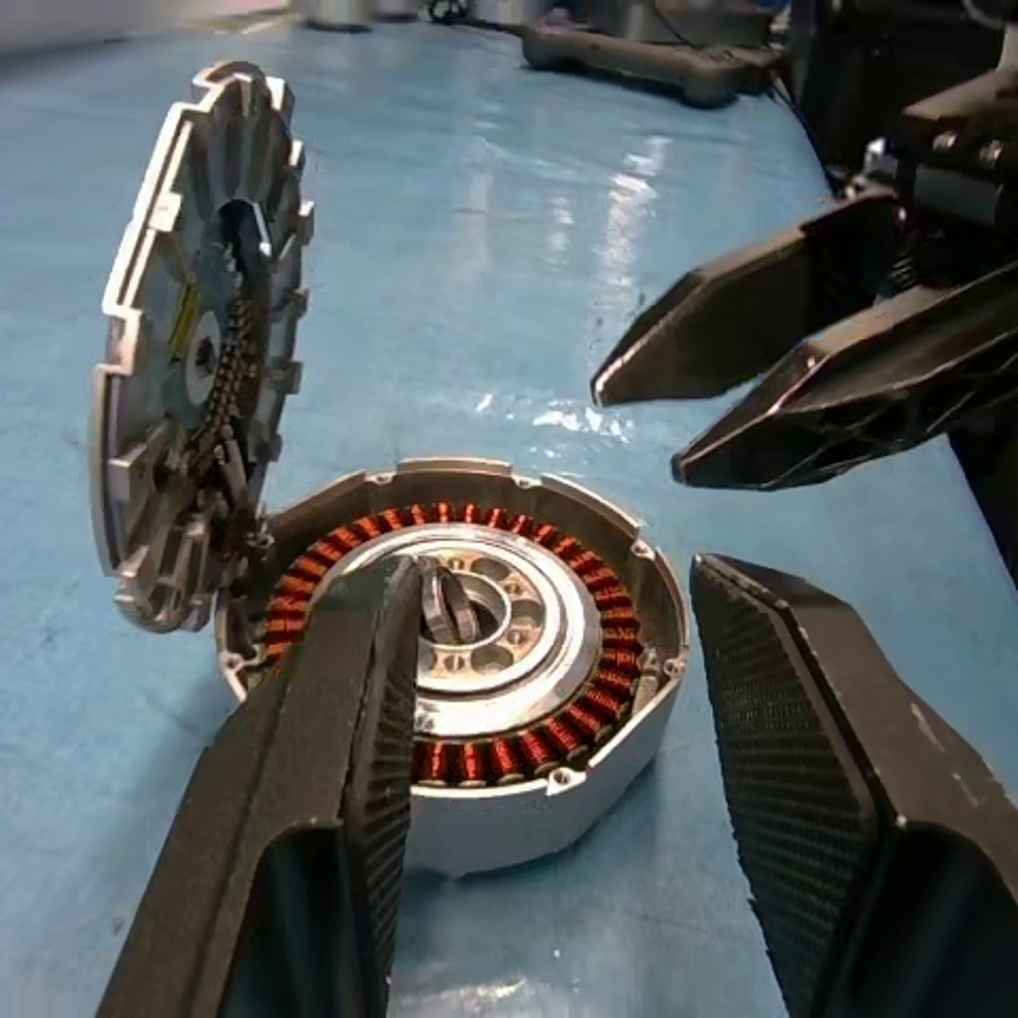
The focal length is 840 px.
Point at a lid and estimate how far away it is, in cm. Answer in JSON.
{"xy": [204, 297], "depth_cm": 13.2}
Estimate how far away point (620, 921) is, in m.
0.150
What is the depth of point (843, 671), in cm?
7.0
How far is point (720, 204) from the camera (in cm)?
50.1
